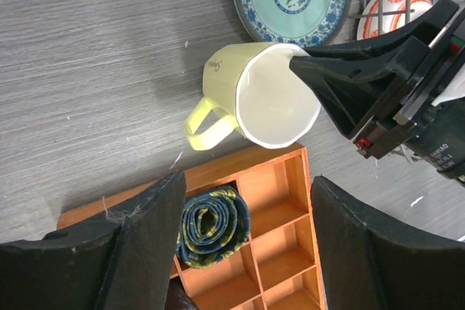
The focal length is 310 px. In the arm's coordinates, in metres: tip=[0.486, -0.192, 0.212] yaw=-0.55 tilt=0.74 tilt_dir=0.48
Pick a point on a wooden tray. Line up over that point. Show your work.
Wooden tray: at (268, 286)
Spot straight below the gripper: (186, 127)
Error right in the image ~ 0.103 m
Error up in the image ~ -0.224 m
Image right, in the arm's axes = (cos(yaw), sin(yaw)) = (cos(-0.55), sin(-0.55)) = (0.853, -0.523)
Image up, in the arm's axes = (-sin(yaw), cos(yaw)) = (0.523, 0.853)
Move = error right * image right + error up * image up = 0.103 * (0.853, -0.523) + (-0.224) * (0.523, 0.853) = (-0.029, -0.245) m
New position = tip + move = (0.486, -0.192) + (-0.029, -0.245) = (0.457, -0.437) m
Length of the move = sqrt((-0.029)**2 + (-0.245)**2) = 0.247 m
Already lined up (within 0.02 m)? 0.247 >= 0.02, so no
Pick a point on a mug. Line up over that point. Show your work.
Mug: at (259, 99)
Spot straight below the gripper: (186, 127)
Error right in the image ~ 0.072 m
Error up in the image ~ 0.018 m
Image right, in the arm's axes = (cos(yaw), sin(yaw)) = (cos(-0.55), sin(-0.55)) = (0.853, -0.523)
Image up, in the arm's axes = (-sin(yaw), cos(yaw)) = (0.523, 0.853)
Move = error right * image right + error up * image up = 0.072 * (0.853, -0.523) + 0.018 * (0.523, 0.853) = (0.071, -0.022) m
New position = tip + move = (0.486, -0.192) + (0.071, -0.022) = (0.557, -0.214) m
Length of the move = sqrt(0.071**2 + (-0.022)**2) = 0.074 m
Already lined up (within 0.02 m)? 0.074 >= 0.02, so no
